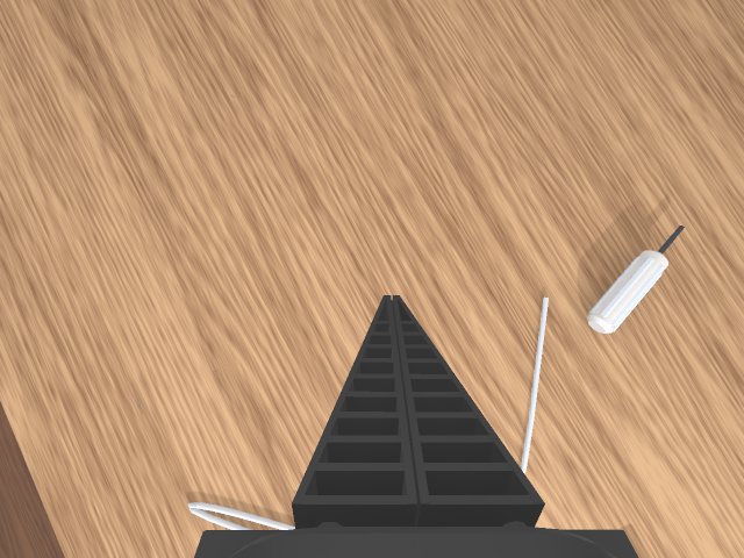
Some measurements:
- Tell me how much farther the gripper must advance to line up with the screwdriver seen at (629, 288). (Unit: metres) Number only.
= 0.09
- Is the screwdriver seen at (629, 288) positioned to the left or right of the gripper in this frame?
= right
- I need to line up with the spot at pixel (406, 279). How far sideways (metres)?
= 0.02 right
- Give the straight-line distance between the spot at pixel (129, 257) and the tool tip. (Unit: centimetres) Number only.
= 21
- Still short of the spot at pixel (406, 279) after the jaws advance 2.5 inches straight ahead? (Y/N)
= Y
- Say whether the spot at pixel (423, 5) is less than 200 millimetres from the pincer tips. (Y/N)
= N
